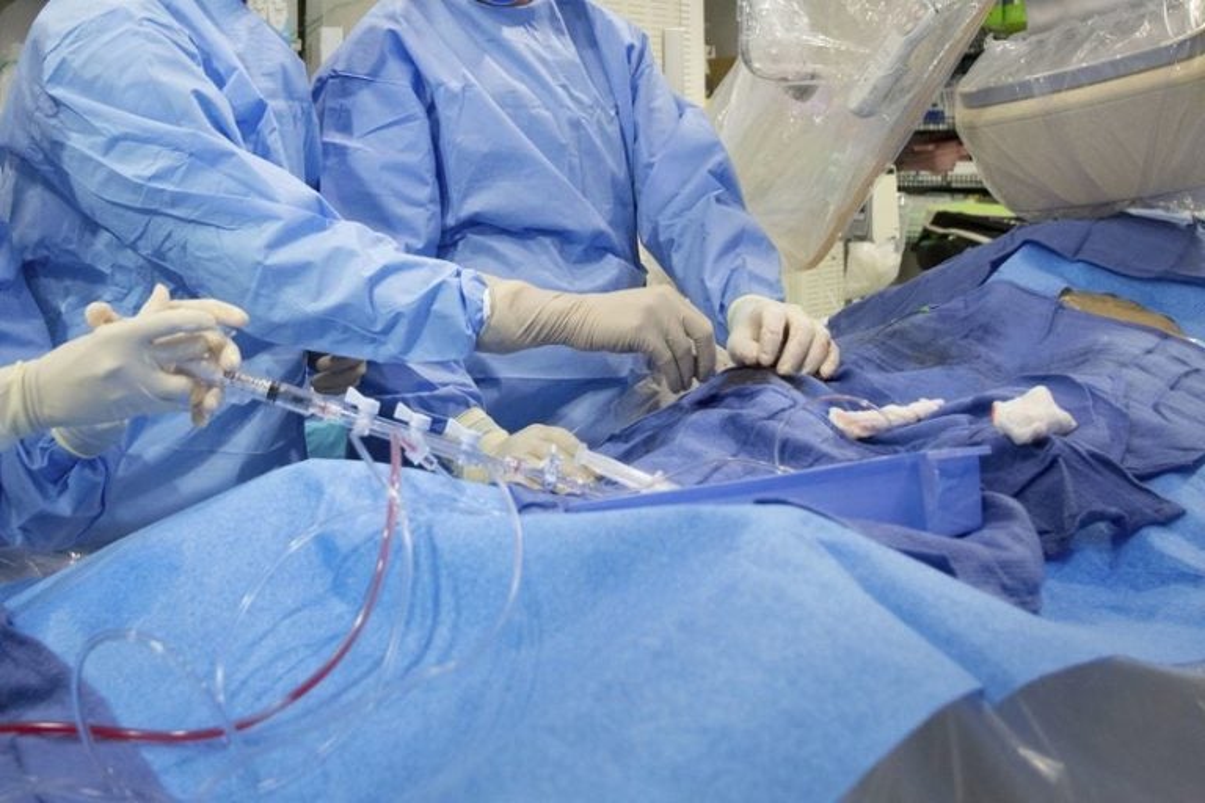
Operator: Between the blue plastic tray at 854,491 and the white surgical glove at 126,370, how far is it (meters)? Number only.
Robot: 0.64
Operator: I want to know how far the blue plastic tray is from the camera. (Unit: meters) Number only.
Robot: 1.43
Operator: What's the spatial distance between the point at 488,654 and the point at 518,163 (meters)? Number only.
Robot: 0.96
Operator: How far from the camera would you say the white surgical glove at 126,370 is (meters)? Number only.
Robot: 1.45
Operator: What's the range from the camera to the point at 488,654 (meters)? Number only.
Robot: 1.28
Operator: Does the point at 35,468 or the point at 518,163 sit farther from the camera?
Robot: point at 518,163
